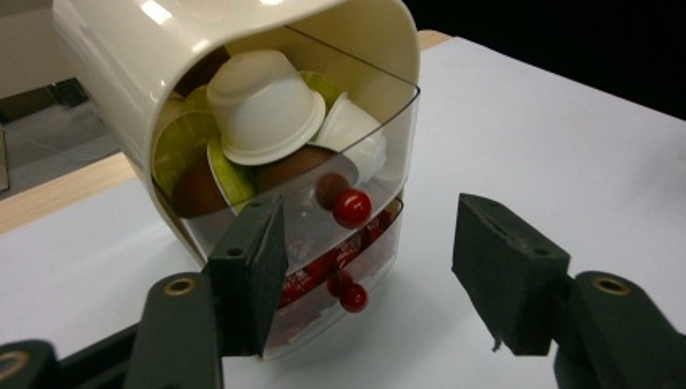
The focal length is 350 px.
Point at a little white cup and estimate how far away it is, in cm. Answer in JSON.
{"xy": [267, 109], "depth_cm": 14.8}
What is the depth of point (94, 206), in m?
0.35
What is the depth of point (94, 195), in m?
0.36
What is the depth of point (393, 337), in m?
0.25
